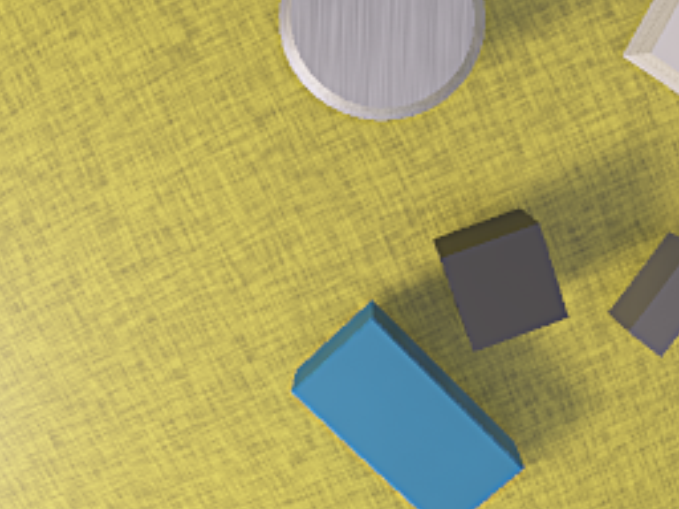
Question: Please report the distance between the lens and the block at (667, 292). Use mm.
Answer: 356mm

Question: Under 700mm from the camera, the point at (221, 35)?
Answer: yep

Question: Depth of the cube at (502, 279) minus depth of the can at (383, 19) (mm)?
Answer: 95mm

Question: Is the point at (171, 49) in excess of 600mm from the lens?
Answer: nope

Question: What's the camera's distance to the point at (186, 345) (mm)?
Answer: 403mm

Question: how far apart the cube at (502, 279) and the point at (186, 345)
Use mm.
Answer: 160mm

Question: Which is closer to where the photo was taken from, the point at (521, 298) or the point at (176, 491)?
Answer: the point at (521, 298)

